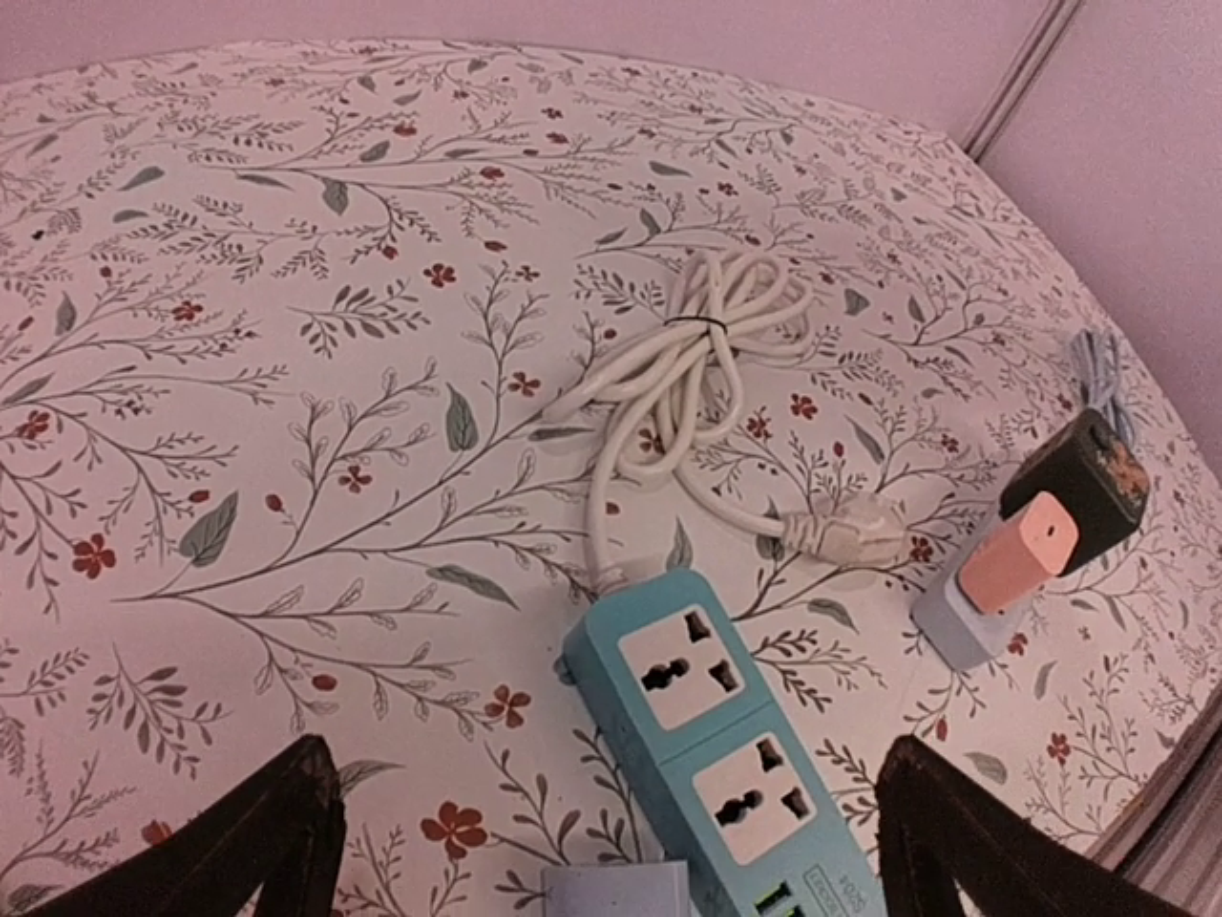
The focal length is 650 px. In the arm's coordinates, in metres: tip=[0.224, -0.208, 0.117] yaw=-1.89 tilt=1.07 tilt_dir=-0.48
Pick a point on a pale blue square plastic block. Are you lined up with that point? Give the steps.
Pale blue square plastic block: pixel (646, 889)
Going straight down, the gripper lands at: (504, 815)
Offset right in the picture ≈ 0.038 m
Offset up in the picture ≈ -0.023 m
Picture right, in the arm's axes = (cos(yaw), sin(yaw)) = (cos(-1.89), sin(-1.89)) = (-0.314, -0.949)
Picture up, in the arm's axes = (-sin(yaw), cos(yaw)) = (0.949, -0.314)
Move = offset right · picture right + offset up · picture up = 0.038 · (-0.314, -0.949) + (-0.023) · (0.949, -0.314) = (-0.034, -0.029) m
Target = tip + move = (0.224, -0.208) + (-0.034, -0.029) = (0.190, -0.237) m
Length of the move = √((-0.034)² + (-0.029)²) = 0.045 m
Lined up (within 0.02 m)? 0.045 ≥ 0.02, so no
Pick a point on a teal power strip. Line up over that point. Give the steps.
Teal power strip: pixel (736, 801)
Going straight down, the gripper lands at: (504, 815)
Offset right in the picture ≈ 0.068 m
Offset up in the picture ≈ 0.004 m
Picture right, in the arm's axes = (cos(yaw), sin(yaw)) = (cos(-1.89), sin(-1.89)) = (-0.314, -0.949)
Picture up, in the arm's axes = (-sin(yaw), cos(yaw)) = (0.949, -0.314)
Move = offset right · picture right + offset up · picture up = 0.068 · (-0.314, -0.949) + 0.004 · (0.949, -0.314) = (-0.018, -0.066) m
Target = tip + move = (0.224, -0.208) + (-0.018, -0.066) = (0.206, -0.274) m
Length of the move = √((-0.018)² + (-0.066)²) = 0.068 m
Already lined up (within 0.02 m)? 0.068 ≥ 0.02, so no
